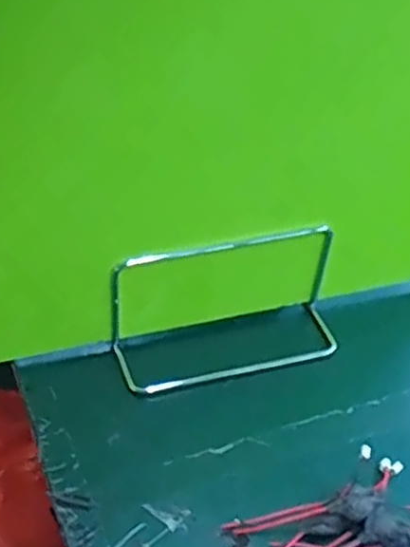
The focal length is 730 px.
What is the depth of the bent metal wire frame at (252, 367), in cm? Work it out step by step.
Endpoints: (111, 330), (319, 296)
Physical size ≈ 13.9 cm
Size in pixels = sqrt((319 - 111)^2 + (330 - 296)^2) = 211 px
Depth = focal length * physical size / size in pixels = 730 * 13.9 / 211 = 48.1 cm
